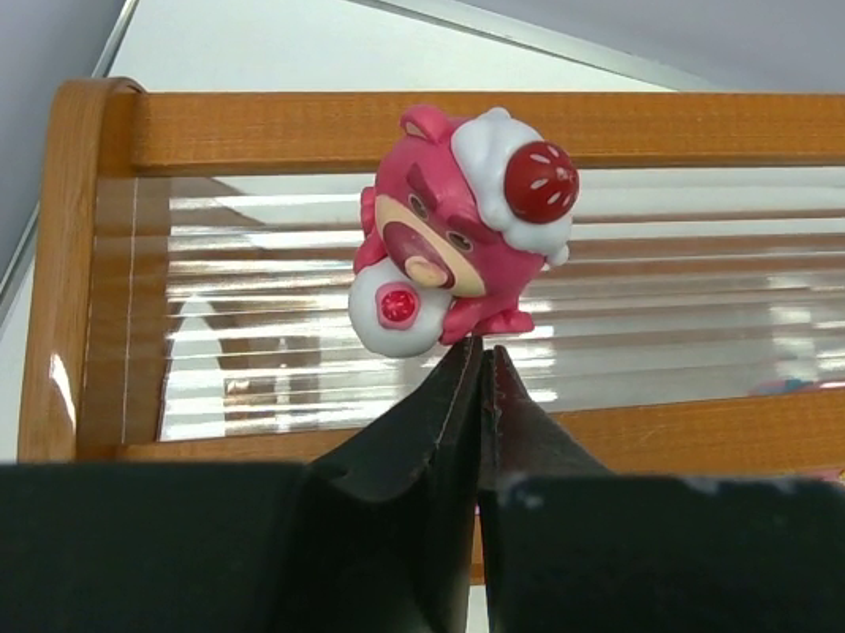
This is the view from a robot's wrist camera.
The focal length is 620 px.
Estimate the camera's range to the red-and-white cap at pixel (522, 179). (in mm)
118 millimeters
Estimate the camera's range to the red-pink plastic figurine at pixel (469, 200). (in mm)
123 millimeters
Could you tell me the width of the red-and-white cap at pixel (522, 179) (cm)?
2.0 centimeters
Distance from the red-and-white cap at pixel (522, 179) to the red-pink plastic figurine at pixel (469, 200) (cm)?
1.2 centimeters
